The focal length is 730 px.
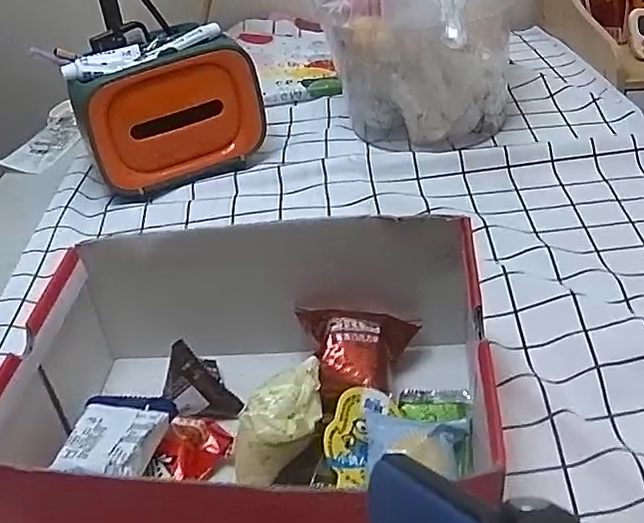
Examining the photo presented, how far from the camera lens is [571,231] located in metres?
0.64

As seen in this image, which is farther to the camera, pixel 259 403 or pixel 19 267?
pixel 19 267

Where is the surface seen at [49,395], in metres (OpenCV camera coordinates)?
(-0.173, 0.087, 0.449)

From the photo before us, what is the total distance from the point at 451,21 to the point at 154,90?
12.10 inches

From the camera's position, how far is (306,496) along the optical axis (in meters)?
0.31

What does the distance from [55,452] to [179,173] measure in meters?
0.39

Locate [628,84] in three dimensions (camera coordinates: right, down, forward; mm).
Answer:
(380, -209, 831)

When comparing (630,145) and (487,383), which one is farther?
(630,145)

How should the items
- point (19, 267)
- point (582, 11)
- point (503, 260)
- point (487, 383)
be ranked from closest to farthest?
1. point (487, 383)
2. point (503, 260)
3. point (19, 267)
4. point (582, 11)

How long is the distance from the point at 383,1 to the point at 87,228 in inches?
14.89

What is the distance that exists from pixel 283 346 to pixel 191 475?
0.14m

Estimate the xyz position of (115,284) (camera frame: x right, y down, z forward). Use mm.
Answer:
(-149, 17, 525)

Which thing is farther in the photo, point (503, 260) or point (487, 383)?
point (503, 260)

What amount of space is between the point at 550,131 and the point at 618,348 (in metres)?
0.37

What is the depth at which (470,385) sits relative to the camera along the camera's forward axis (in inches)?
18.65

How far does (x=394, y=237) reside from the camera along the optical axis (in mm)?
490

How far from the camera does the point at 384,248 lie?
49.4 centimetres

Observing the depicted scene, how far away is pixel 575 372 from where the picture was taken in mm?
490

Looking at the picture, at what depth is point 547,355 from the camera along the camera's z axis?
1.669 feet

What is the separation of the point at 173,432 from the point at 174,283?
0.404ft

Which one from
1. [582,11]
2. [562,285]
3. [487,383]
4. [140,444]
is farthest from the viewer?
[582,11]

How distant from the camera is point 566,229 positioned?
2.101ft

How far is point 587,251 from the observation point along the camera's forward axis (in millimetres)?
608
